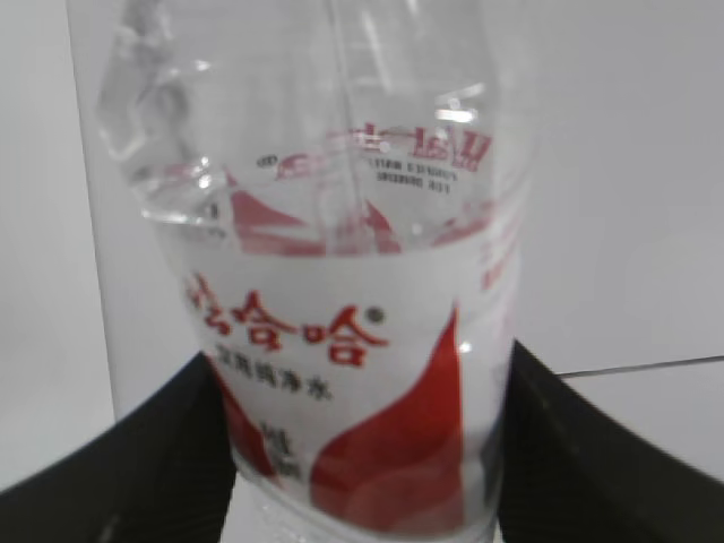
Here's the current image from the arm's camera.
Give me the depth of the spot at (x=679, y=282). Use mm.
Approx. 323 mm

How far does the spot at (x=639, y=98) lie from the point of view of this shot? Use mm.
Approx. 320 mm

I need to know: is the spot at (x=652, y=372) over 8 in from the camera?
Yep

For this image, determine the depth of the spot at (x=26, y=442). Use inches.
Approx. 11.9 in

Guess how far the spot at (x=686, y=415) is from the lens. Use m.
Approx. 0.327 m

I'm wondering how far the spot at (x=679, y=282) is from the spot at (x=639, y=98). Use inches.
Approx. 4.2 in

